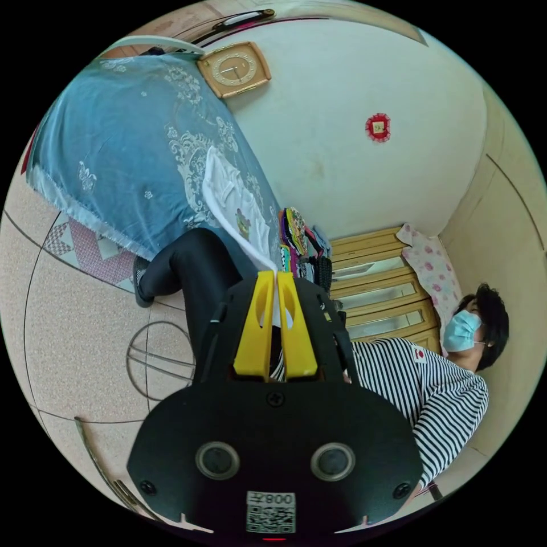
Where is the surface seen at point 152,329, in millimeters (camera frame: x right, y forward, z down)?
(-1072, 1103, 450)

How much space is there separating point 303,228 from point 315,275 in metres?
0.758

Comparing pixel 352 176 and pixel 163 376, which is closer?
pixel 163 376

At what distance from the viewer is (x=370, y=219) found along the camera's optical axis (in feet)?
9.679

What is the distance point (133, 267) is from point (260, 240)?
110.3 cm

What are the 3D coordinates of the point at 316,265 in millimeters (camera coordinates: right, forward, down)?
(664, 2510, -197)

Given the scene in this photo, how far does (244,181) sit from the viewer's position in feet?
4.300

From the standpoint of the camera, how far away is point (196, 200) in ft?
2.134

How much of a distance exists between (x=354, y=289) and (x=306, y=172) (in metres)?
2.359

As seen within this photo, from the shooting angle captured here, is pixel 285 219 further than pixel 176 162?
Yes

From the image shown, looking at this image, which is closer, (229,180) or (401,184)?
(229,180)

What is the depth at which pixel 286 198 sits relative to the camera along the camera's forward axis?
8.174 feet

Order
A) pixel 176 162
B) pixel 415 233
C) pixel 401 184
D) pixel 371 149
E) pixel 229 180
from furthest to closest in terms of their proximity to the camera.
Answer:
pixel 415 233, pixel 401 184, pixel 371 149, pixel 229 180, pixel 176 162

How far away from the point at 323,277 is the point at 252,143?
2.099 meters

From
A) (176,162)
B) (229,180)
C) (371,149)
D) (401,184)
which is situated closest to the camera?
(176,162)

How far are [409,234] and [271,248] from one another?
330.9cm

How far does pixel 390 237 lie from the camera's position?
2.980 metres

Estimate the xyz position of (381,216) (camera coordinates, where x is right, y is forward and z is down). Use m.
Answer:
(2.281, 2.833, -1.312)

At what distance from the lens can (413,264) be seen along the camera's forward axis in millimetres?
2550

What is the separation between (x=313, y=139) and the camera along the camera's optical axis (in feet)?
5.139

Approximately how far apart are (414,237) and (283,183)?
3.109 m

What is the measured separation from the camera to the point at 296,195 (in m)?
2.442

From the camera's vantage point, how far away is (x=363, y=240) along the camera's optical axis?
10.608ft
